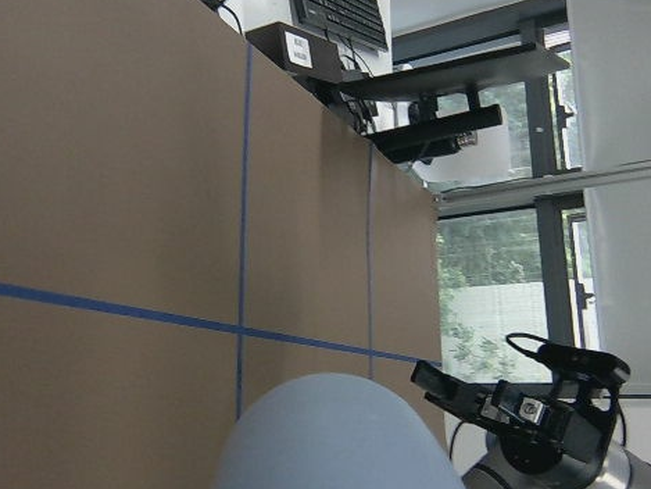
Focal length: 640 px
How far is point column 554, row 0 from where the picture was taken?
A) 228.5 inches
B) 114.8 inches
B
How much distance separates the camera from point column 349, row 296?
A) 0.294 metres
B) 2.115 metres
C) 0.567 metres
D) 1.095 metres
D
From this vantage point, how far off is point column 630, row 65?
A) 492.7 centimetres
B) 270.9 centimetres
B
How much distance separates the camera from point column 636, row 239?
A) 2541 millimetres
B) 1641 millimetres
A
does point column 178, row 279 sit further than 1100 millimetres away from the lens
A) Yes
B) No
B
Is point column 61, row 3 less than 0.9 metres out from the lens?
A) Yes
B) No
A
